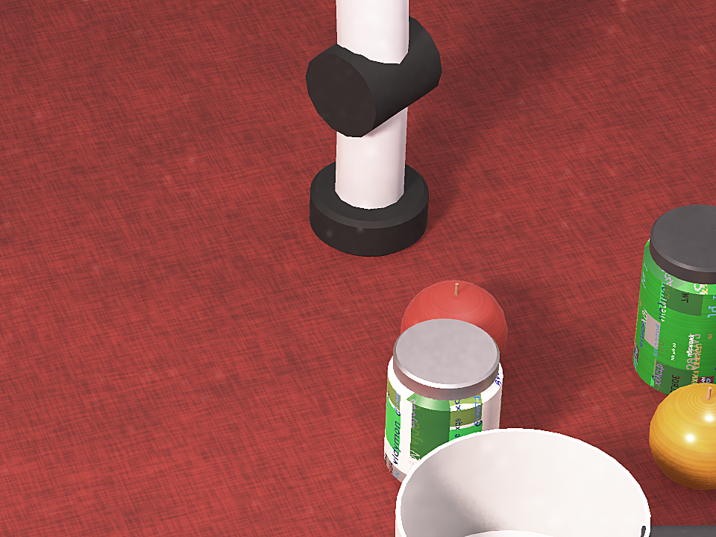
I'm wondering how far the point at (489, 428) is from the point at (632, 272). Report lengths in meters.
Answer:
0.3
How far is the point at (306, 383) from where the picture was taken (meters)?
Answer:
2.5
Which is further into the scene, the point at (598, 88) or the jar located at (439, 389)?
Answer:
point at (598, 88)
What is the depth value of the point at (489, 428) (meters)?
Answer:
2.4
